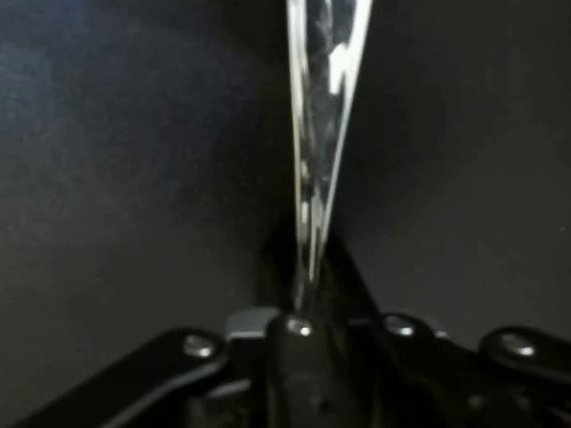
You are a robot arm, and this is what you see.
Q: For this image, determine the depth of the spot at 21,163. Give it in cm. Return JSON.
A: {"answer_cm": 15.2}
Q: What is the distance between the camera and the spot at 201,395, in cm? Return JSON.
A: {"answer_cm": 11.4}
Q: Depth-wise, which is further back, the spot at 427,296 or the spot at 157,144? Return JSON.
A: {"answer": "spot at 427,296"}
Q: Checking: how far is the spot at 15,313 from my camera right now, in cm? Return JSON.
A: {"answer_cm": 16.8}
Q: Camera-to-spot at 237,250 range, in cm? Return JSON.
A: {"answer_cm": 16.9}
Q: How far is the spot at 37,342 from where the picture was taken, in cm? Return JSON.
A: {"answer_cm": 17.3}
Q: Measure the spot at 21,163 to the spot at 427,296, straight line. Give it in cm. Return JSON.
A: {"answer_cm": 10.1}
